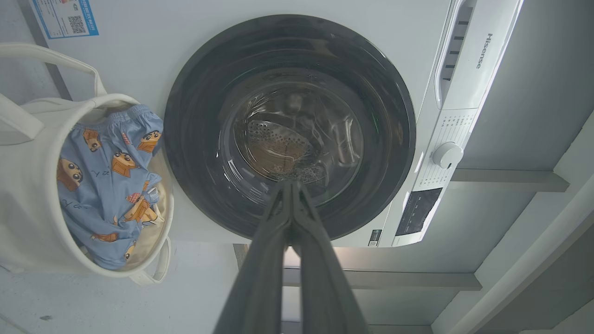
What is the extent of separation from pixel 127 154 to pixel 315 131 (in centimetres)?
34.7

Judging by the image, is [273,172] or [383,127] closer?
[383,127]

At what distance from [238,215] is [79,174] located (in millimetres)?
300

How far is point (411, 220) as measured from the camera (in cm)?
57.8

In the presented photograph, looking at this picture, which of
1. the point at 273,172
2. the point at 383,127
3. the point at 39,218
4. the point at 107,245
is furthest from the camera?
the point at 273,172

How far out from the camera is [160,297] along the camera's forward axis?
33.03 inches

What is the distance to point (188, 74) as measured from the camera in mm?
372

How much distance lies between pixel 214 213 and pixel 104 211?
0.723ft

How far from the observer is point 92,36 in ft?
1.227

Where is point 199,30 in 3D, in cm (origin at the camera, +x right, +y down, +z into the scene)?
(-15.4, -21.3, 36.3)

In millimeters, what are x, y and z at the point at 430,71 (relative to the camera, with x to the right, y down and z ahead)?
(228, -153, 376)

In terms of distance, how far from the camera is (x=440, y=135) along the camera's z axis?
445mm

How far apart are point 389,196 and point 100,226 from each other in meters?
0.513

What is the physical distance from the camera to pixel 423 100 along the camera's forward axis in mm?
404

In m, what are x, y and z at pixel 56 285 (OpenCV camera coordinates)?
(-0.494, 0.255, 0.445)

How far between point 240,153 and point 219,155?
0.153ft

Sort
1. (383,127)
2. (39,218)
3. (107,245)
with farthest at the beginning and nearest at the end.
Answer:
(383,127) > (107,245) > (39,218)

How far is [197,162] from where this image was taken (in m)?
0.468

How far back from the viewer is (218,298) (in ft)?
4.819

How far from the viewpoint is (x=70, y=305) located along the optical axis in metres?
0.476

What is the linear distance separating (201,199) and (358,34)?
1.462 ft

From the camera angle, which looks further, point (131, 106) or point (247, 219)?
point (247, 219)

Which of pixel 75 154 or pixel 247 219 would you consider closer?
pixel 75 154
